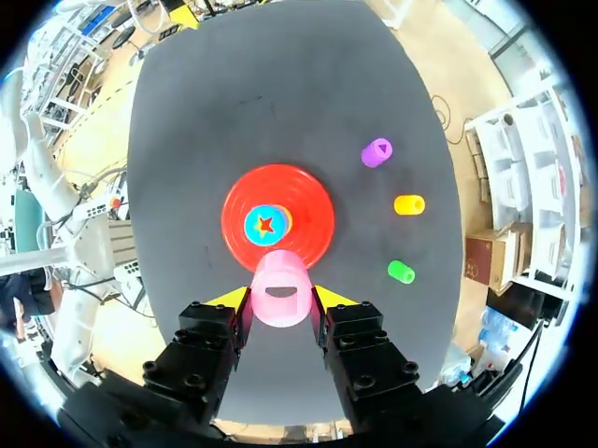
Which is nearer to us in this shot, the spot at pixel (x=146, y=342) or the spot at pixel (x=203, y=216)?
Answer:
The spot at pixel (x=203, y=216).
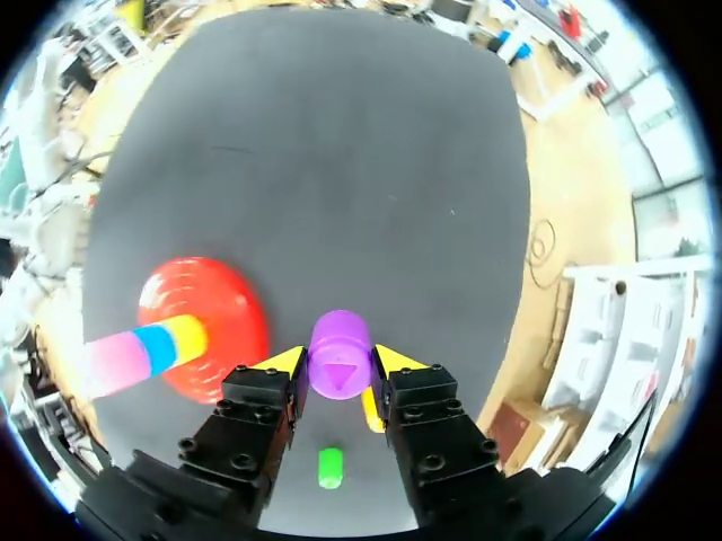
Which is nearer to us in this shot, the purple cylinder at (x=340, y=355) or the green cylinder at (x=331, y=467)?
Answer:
The purple cylinder.
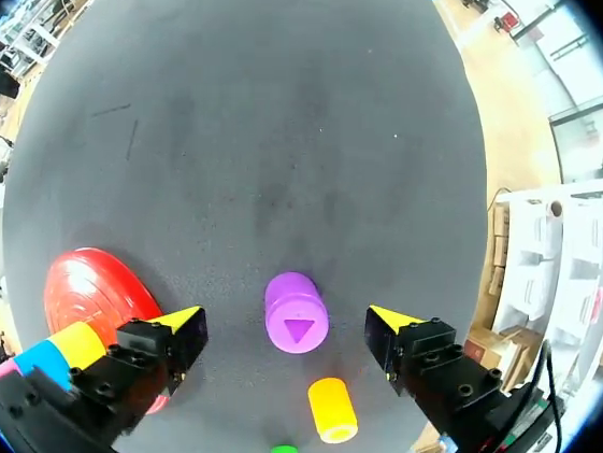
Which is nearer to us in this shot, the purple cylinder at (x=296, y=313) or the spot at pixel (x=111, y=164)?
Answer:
The purple cylinder at (x=296, y=313).
